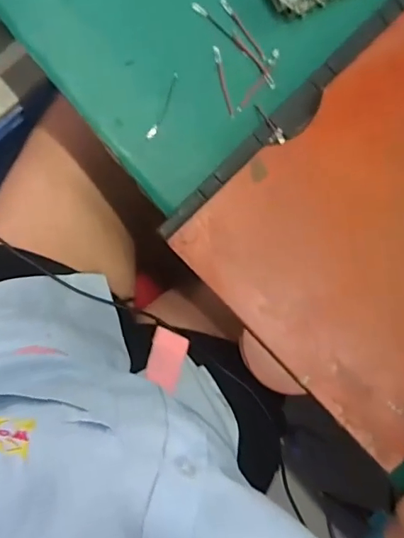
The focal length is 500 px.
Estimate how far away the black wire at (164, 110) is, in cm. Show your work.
Edges: (177, 74), (148, 140)
Physical size ≈ 5.0 cm
Size in pixels = √((177 - 148)² + (140 - 74)²) = 72 px
Depth = focal length × physical size / size in pixels = 500 × 5.0 / 72 = 34.7 cm
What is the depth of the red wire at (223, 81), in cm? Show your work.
Edges: (214, 45), (231, 116)
Physical size ≈ 5.0 cm
Size in pixels = √((231 - 214)² + (116 - 45)²) = 73 px
Depth = focal length × physical size / size in pixels = 500 × 5.0 / 73 = 34.2 cm
